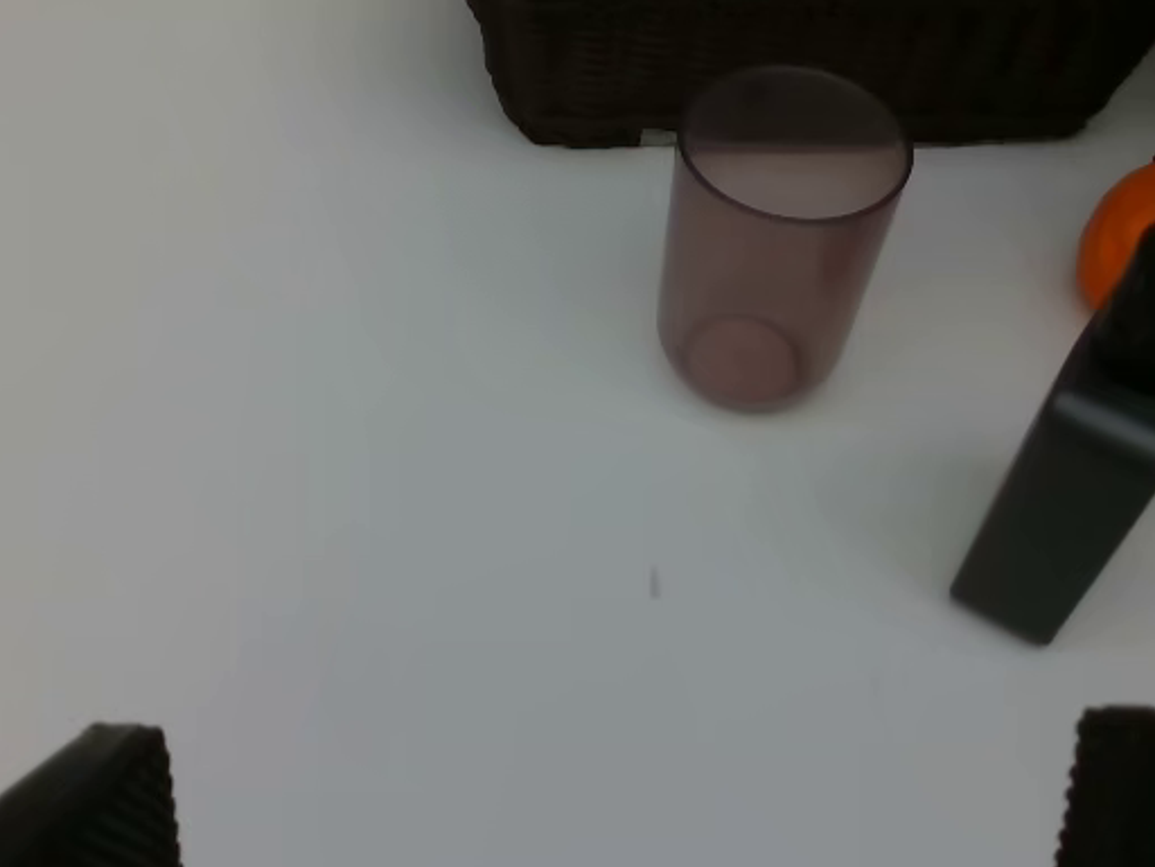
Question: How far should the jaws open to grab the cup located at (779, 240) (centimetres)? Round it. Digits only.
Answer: 6

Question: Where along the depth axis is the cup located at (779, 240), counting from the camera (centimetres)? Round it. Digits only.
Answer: 39

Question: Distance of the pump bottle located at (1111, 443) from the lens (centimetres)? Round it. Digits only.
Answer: 34

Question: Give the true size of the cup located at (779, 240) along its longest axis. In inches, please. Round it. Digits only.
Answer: 4

